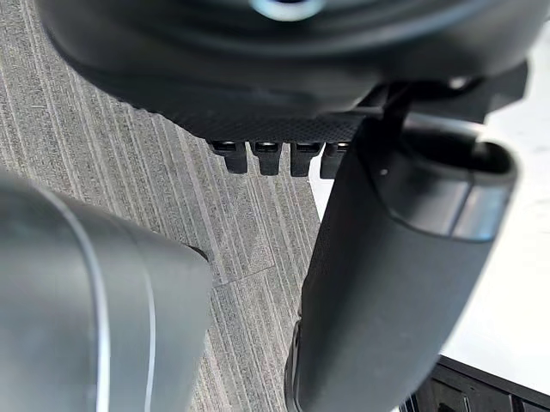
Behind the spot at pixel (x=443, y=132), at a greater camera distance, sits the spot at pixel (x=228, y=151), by 0.081 m.
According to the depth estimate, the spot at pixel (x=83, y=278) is 0.099 m from the camera.
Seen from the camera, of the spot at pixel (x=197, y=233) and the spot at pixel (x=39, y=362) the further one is the spot at pixel (x=197, y=233).
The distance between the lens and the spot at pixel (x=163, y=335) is 0.154 m.
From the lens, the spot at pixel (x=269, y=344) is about 0.568 m away.
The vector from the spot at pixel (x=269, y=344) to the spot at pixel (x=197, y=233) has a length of 0.292 m.
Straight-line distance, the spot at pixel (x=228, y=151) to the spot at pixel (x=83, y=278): 0.079 m.
